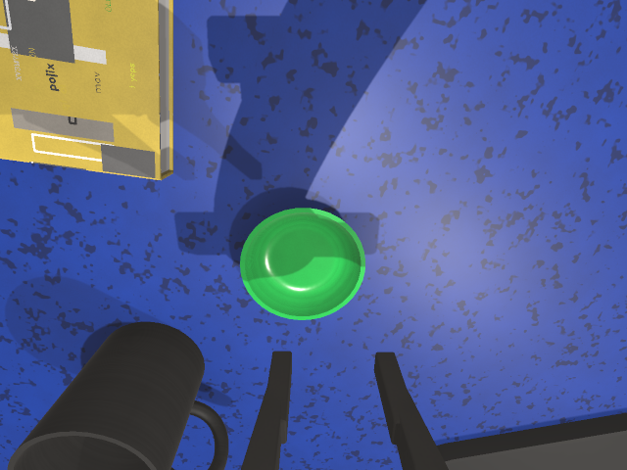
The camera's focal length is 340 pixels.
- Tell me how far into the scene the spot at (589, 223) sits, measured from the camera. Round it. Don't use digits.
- Twenty-three centimetres.
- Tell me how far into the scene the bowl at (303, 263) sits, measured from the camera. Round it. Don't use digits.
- Twenty-three centimetres.
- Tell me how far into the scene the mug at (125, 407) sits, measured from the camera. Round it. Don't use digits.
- Eighteen centimetres.
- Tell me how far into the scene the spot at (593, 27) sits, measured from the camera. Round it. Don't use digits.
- Nineteen centimetres.
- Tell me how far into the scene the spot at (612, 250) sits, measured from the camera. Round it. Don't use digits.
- Twenty-four centimetres.
